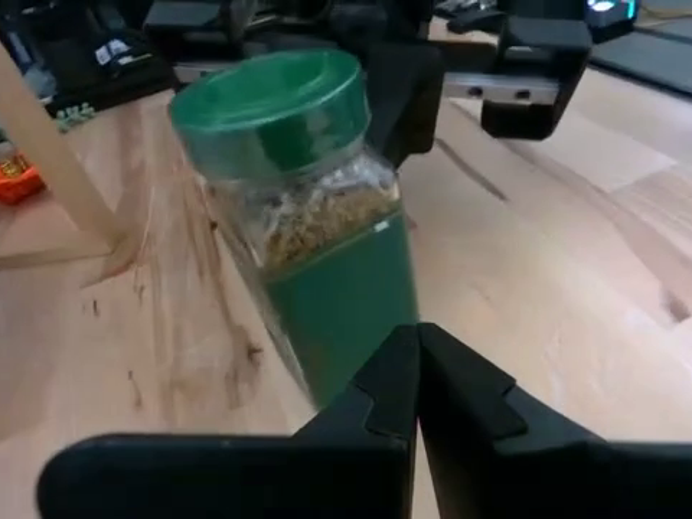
farther target (the spot at pixel (x=551, y=421), the spot at pixel (x=81, y=247)): spot at pixel (x=81, y=247)
farther target (the spot at pixel (x=391, y=219), the spot at pixel (x=107, y=343)): spot at pixel (x=107, y=343)
farther target (the spot at pixel (x=306, y=359), the spot at pixel (x=325, y=134)): spot at pixel (x=306, y=359)
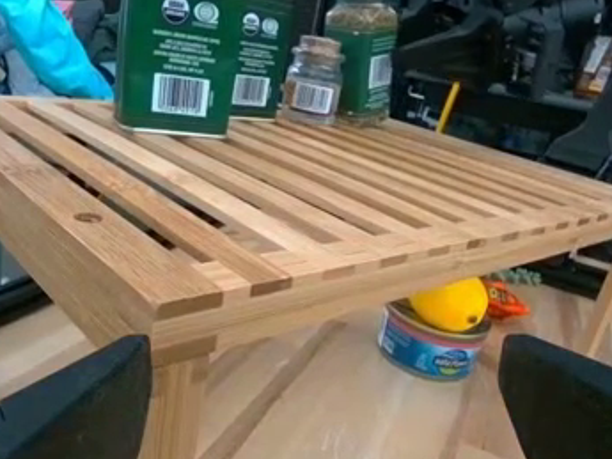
farther target (the spot at pixel (x=444, y=240), the spot at pixel (x=247, y=351)): spot at pixel (x=247, y=351)
farther target (the spot at pixel (x=91, y=23), the spot at pixel (x=357, y=326)): spot at pixel (x=91, y=23)
farther target (the spot at pixel (x=73, y=381), the spot at pixel (x=93, y=153)): spot at pixel (x=93, y=153)
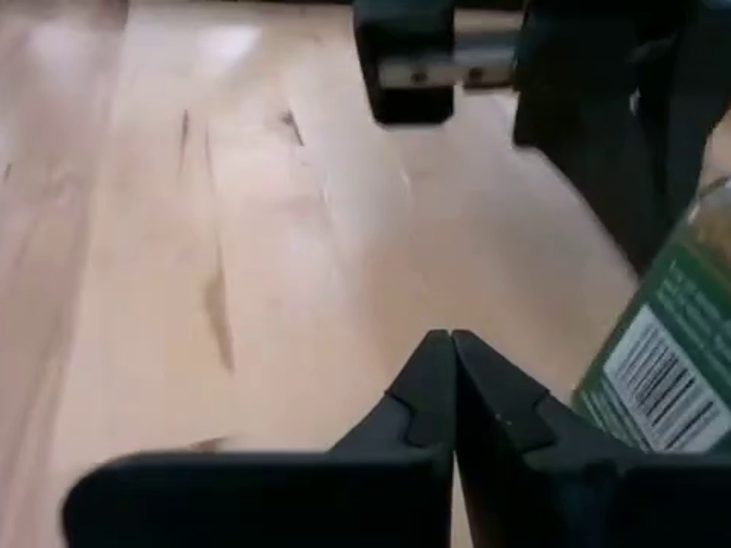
farther target (the spot at pixel (x=518, y=224), the spot at pixel (x=381, y=61)): spot at pixel (x=518, y=224)
farther target (the spot at pixel (x=708, y=280), the spot at pixel (x=713, y=143)): spot at pixel (x=713, y=143)
farther target (the spot at pixel (x=5, y=264), the spot at pixel (x=684, y=256)): spot at pixel (x=5, y=264)
